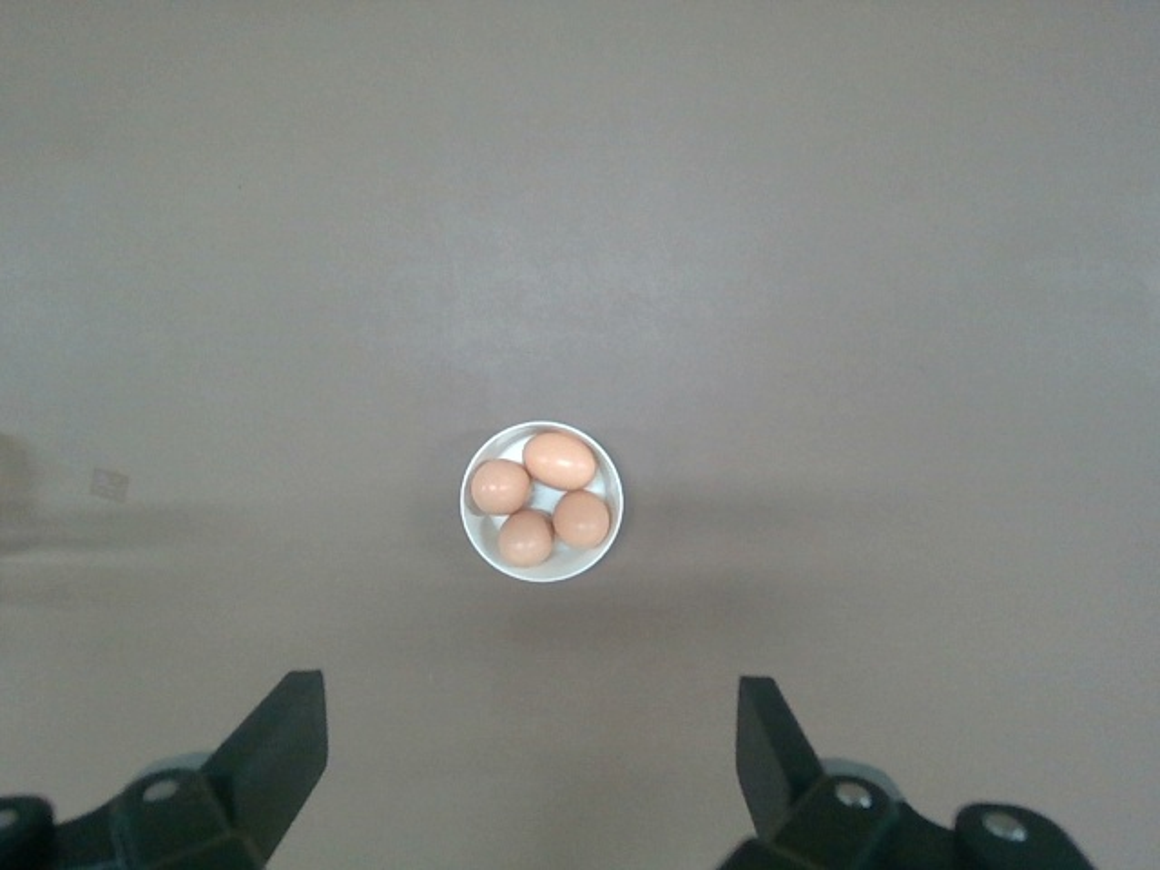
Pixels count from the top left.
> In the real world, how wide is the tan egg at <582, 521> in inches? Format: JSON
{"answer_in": 1.6}
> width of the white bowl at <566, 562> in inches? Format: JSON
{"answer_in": 4.8}
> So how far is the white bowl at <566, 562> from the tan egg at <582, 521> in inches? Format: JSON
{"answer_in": 1.5}
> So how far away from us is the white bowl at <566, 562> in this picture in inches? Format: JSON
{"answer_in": 20.7}
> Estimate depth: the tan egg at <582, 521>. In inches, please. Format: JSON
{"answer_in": 20.3}
